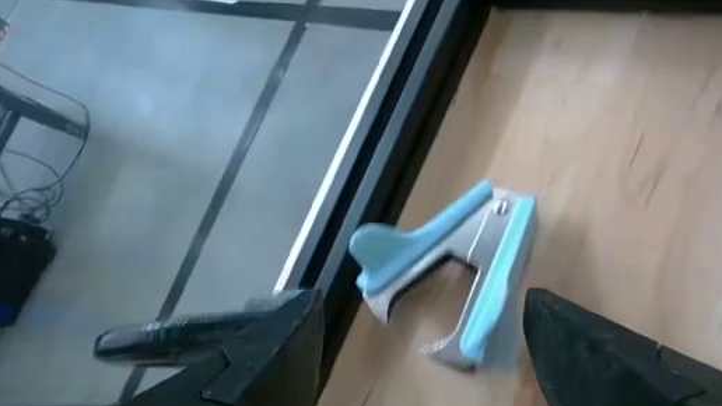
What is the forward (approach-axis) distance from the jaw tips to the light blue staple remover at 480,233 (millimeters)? 16
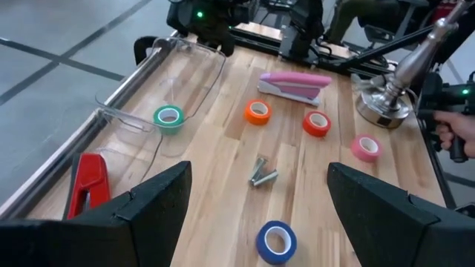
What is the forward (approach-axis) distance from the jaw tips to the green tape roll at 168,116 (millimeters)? 410
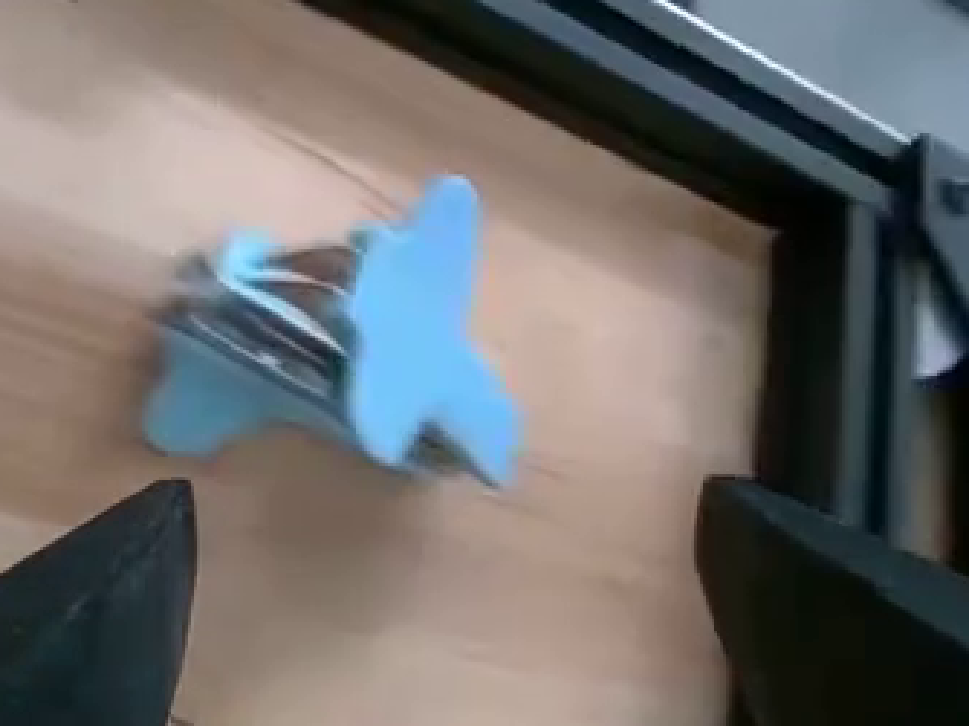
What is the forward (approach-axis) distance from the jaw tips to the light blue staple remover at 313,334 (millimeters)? 10
